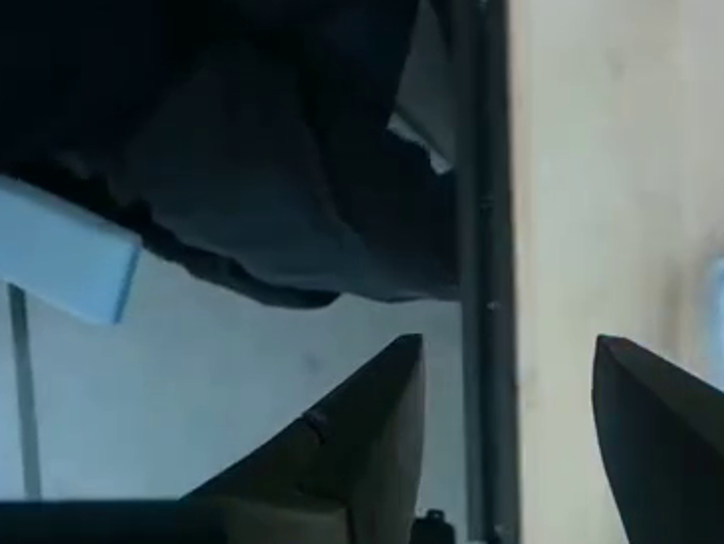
Give me the depth of point (717,491). (Unit: cm) No need to be exact. Use a full sentence.
Answer: The depth at point (717,491) is 6 centimetres.
Give me the depth of point (14,457). (Unit: cm) No need to be exact. Use a full sentence.
Answer: The depth at point (14,457) is 160 centimetres.
Give me the depth of point (479,322). (Unit: cm) No need to be exact. Use a full sentence.
Answer: The depth at point (479,322) is 22 centimetres.
Give me the depth of point (302,362). (Unit: cm) No need to be exact. Use a full sentence.
Answer: The depth at point (302,362) is 129 centimetres.
Give me the depth of point (631,151). (Unit: cm) No need to be exact. Use a full sentence.
Answer: The depth at point (631,151) is 18 centimetres.
Give me the depth of point (475,527). (Unit: cm) No need to be exact. Use a full sentence.
Answer: The depth at point (475,527) is 23 centimetres.
From this vantage point, how far off is point (88,475) (cm)? No need to be exact. Use a full sentence.
Answer: From the lens, point (88,475) is about 166 centimetres away.
